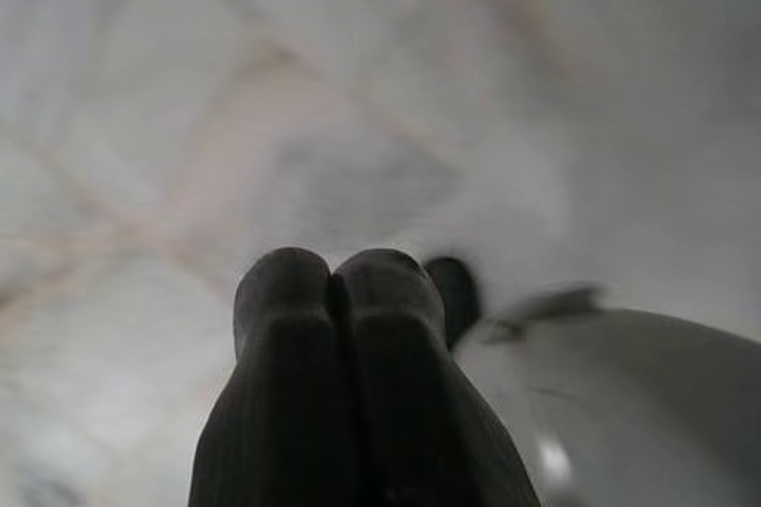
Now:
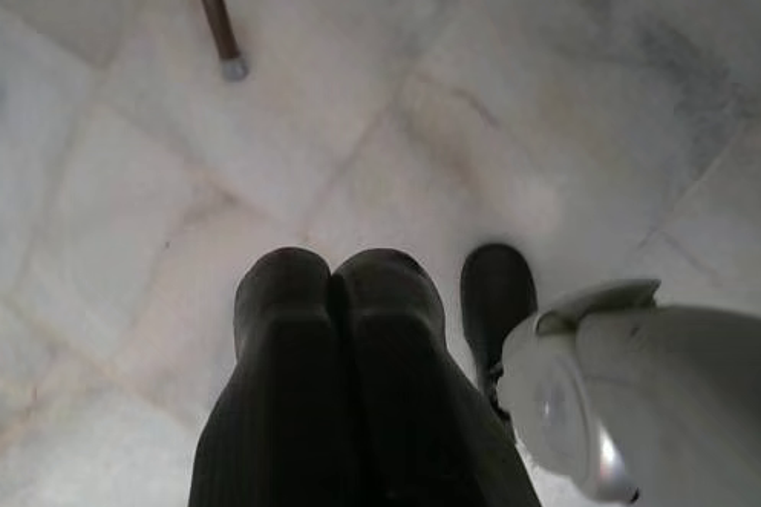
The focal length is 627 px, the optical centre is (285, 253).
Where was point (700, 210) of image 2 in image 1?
out of view
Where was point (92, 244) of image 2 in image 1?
[137, 99]
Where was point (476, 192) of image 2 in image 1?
[544, 57]
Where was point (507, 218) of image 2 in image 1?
[574, 86]
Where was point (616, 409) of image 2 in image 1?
moved
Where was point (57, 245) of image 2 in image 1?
[100, 100]
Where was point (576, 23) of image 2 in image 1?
out of view
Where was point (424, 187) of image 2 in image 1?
[490, 50]
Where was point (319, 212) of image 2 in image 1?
[377, 72]
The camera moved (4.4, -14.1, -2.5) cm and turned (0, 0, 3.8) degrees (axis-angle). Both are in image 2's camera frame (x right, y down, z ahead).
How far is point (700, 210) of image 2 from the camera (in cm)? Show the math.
Same point in image 1: out of view, so can't triangulate
Depth ≈ 58.3 cm
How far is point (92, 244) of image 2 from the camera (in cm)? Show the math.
Same point in image 1: (137, 99)
Lens distortion: small
With the camera's turn undone = (137, 99) rotated by (0, 0, -3.8) degrees = (127, 109)
Parallax in y = 109 - 244 = -135 px
Pixels from centre = 109 - 253 = -144 px
Depth = (focal length * move down - pixels from centre * move ahead) / parallax = (627 * (-14.1) - (-144) * (-2.5)) / (-135) = (-8840.7 - 360) / (-135) = -9200.7 / (-135) = 68.2 cm
